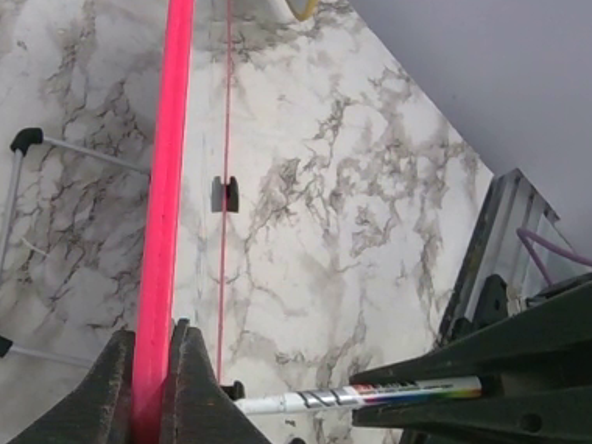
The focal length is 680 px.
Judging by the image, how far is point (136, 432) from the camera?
8.7 cm

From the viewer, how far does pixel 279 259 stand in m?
0.547

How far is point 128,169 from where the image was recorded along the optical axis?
0.472m

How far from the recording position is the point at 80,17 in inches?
20.18

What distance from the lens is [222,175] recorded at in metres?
0.543

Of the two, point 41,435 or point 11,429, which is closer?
point 41,435

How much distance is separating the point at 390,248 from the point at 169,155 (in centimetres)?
54.0

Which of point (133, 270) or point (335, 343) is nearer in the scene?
point (133, 270)

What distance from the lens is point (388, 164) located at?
73.3 cm

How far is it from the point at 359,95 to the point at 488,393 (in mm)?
482

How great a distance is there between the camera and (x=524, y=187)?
3.004 ft

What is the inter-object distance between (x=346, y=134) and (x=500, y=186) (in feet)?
0.910

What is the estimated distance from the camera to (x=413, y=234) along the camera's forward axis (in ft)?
2.306

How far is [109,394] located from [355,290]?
1.651 feet

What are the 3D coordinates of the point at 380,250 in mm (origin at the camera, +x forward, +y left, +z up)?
(652, -76, -27)

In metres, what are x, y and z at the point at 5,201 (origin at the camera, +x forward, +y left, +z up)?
(0.393, 0.178, 0.013)

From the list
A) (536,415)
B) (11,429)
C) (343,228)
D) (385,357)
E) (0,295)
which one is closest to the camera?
(536,415)

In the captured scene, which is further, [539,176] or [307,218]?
[539,176]

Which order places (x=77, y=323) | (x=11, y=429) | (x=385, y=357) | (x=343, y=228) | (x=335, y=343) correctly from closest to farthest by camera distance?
1. (x=11, y=429)
2. (x=77, y=323)
3. (x=335, y=343)
4. (x=385, y=357)
5. (x=343, y=228)

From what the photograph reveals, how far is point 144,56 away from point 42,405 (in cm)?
30.3

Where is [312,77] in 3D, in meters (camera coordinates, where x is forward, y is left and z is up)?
(0.708, -0.014, 0.147)

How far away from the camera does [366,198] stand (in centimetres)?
67.4

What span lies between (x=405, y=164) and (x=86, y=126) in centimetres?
39.2
